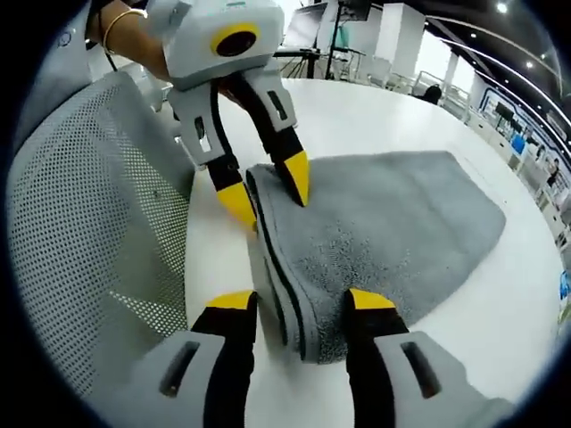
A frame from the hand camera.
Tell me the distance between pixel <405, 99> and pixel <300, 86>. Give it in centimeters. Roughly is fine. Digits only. 49
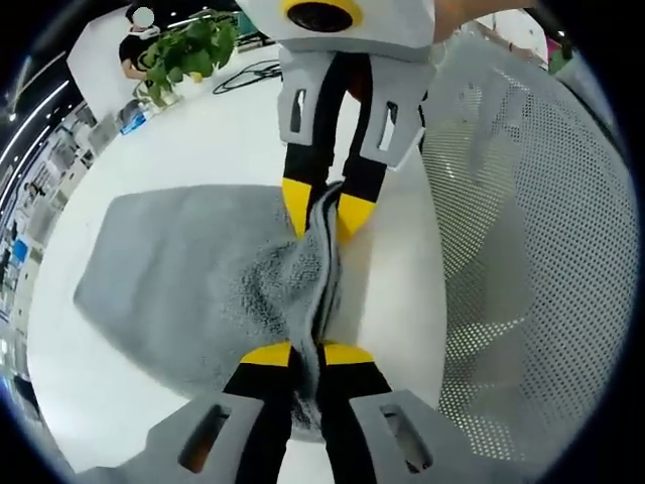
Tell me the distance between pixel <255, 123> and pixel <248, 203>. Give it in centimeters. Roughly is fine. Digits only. 18
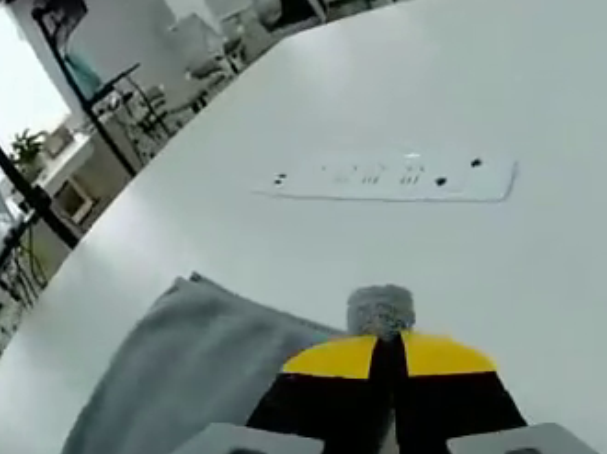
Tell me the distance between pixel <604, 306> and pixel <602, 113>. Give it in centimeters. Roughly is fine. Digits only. 19
